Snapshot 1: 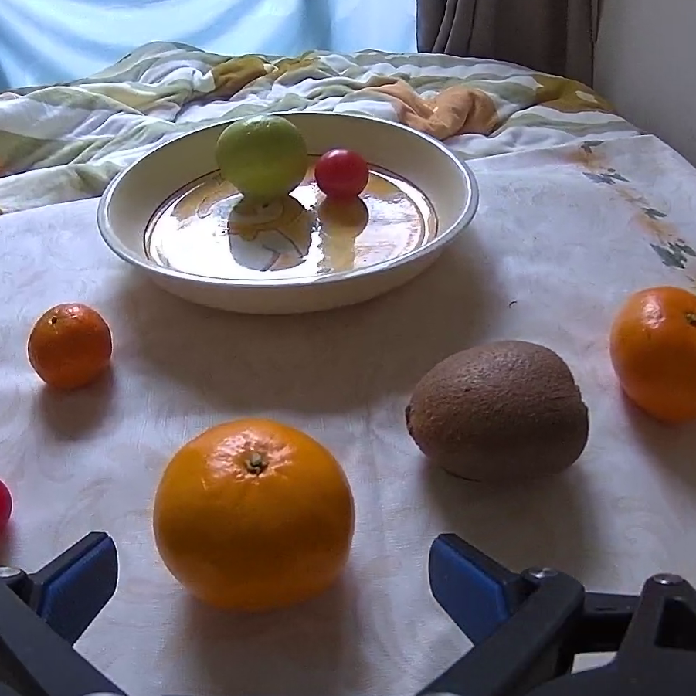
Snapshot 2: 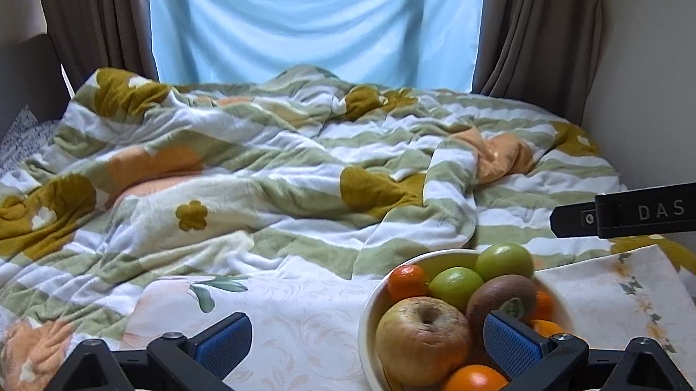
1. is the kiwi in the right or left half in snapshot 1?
right
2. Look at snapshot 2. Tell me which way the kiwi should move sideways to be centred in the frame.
left
